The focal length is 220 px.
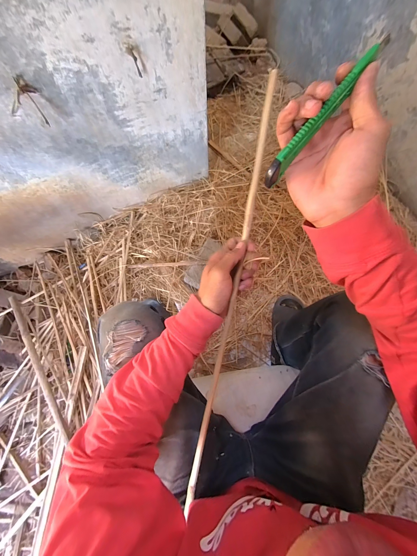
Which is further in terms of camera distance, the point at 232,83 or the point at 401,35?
the point at 232,83

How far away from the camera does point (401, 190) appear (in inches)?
36.99

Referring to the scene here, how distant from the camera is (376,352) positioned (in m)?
0.31

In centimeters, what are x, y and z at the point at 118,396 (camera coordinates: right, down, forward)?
(-12.2, 16.1, 29.7)

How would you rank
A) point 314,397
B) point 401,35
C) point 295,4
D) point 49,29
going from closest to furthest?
point 314,397 < point 49,29 < point 401,35 < point 295,4

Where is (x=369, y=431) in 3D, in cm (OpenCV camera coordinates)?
(25.5, 24.3, 34.8)

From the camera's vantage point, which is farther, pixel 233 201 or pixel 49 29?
pixel 233 201

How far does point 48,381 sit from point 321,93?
3.390ft

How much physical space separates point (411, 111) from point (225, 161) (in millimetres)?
710

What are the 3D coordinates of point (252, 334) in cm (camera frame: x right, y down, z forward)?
(16.7, 21.5, 83.5)

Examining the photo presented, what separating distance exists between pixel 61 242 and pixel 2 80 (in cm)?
58.3

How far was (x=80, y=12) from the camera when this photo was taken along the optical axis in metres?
0.41

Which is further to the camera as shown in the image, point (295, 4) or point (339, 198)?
point (295, 4)

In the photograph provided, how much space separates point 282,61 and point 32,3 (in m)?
1.33

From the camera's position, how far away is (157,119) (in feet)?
2.15

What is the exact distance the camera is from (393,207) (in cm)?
93.6

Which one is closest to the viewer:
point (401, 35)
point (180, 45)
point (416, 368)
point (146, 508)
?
point (146, 508)

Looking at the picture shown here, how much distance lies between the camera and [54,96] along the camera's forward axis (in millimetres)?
504

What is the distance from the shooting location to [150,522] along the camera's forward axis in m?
0.24

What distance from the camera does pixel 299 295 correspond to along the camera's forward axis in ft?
2.84

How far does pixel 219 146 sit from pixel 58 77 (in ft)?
2.49

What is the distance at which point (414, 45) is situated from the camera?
28.82 inches

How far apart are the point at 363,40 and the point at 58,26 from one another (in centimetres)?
107.4
